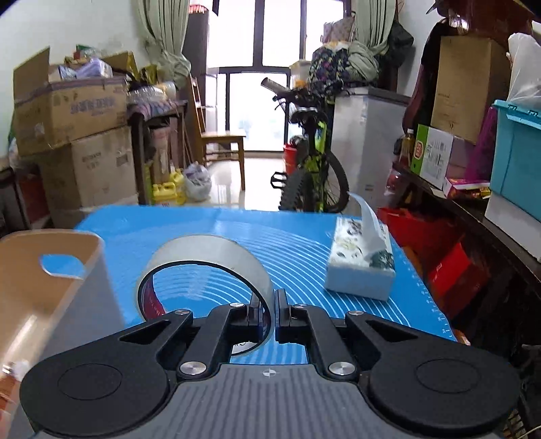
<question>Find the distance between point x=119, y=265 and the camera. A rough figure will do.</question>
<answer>approx. 0.36 m</answer>
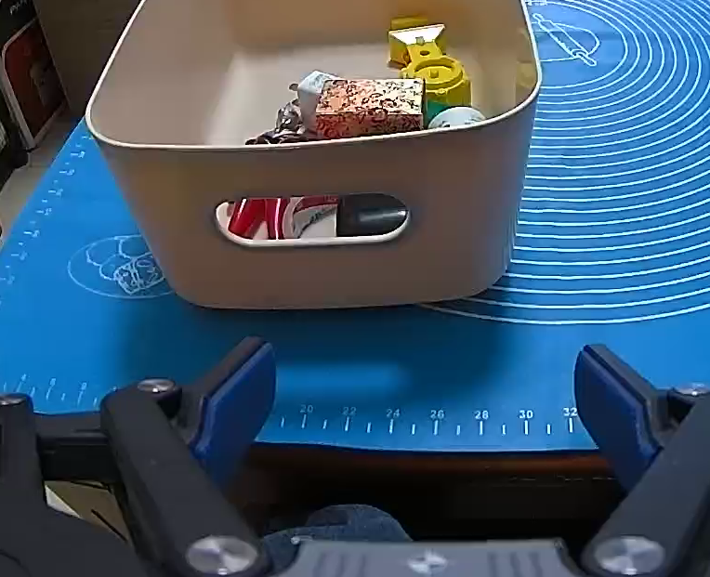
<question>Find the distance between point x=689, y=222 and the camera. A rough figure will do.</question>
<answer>approx. 0.36 m</answer>
